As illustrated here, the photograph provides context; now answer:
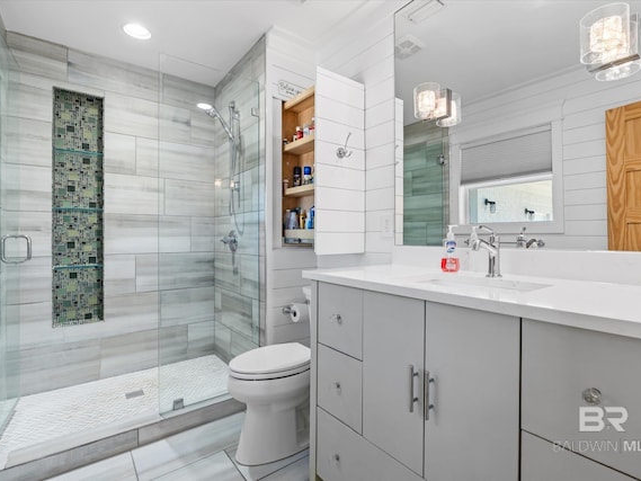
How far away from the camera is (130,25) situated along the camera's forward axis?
7.39 ft

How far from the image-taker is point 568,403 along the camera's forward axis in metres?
0.71

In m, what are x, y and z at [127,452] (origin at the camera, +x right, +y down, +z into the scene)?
(-0.97, 1.07, 1.76)

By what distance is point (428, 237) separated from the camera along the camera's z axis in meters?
1.74

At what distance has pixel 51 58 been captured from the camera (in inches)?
97.1

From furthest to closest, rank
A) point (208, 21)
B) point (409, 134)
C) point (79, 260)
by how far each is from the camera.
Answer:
point (79, 260) → point (208, 21) → point (409, 134)

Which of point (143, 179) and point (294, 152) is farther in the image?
point (143, 179)

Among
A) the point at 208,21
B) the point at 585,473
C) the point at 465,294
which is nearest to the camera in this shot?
the point at 585,473

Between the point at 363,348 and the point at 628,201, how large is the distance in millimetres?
1020

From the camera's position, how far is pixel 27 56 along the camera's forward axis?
7.82 feet

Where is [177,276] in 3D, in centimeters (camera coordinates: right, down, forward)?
(-93, 23, 226)

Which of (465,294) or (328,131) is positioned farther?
(328,131)

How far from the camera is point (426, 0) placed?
173 centimetres

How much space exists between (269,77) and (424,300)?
6.20 feet

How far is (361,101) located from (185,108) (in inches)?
43.7

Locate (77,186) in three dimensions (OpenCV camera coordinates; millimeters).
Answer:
(-1787, -398, 2581)

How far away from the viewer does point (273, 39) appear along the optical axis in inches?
89.6

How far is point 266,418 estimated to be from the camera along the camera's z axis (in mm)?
1665

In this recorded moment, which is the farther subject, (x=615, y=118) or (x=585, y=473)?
(x=615, y=118)

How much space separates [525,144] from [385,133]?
76 centimetres

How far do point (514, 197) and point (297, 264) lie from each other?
1.41 metres

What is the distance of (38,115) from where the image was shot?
243cm

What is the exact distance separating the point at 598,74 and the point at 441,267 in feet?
3.07
